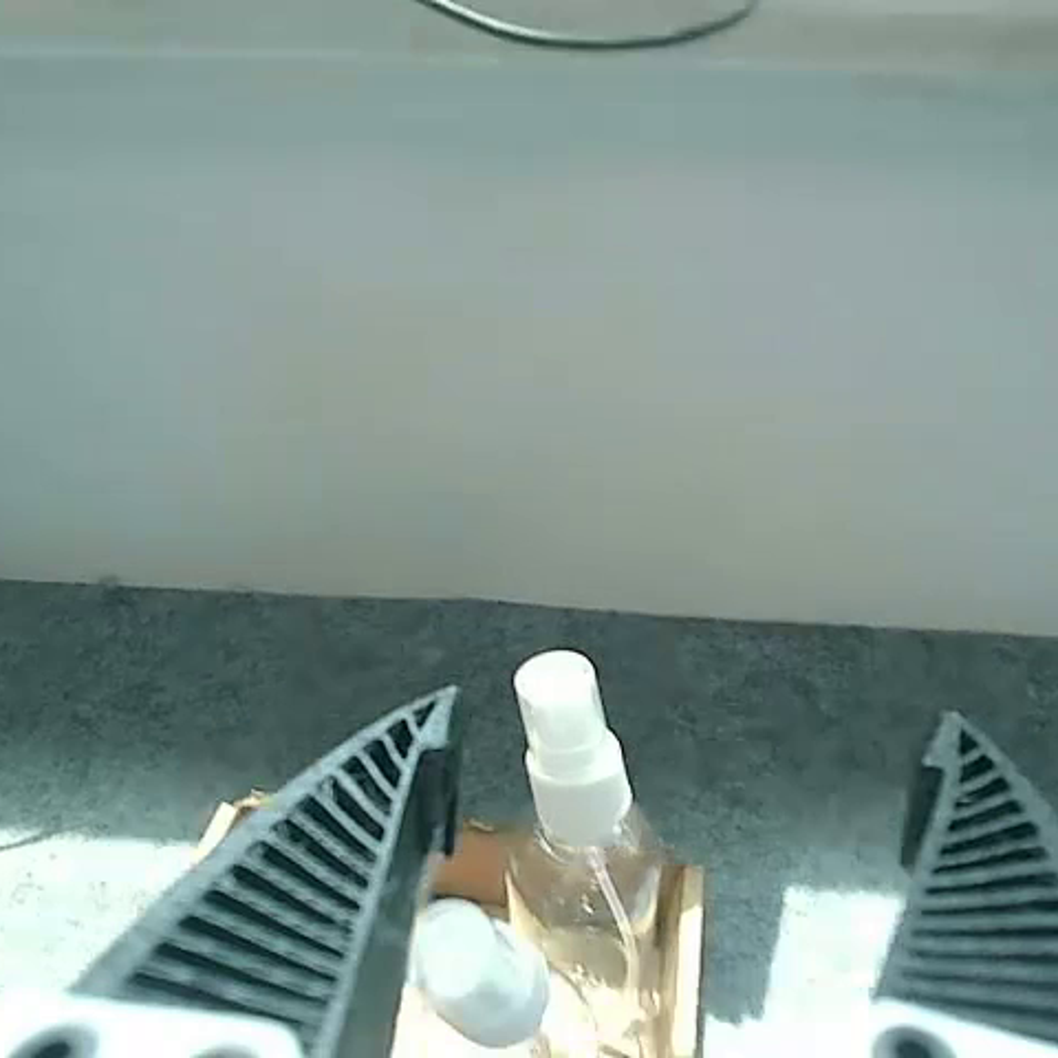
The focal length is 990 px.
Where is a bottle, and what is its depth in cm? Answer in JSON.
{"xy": [585, 869], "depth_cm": 24.7}
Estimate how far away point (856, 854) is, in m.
0.34
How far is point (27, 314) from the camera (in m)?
0.37
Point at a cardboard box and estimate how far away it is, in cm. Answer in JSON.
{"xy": [472, 876], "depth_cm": 32.6}
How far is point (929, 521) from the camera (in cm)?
38.9
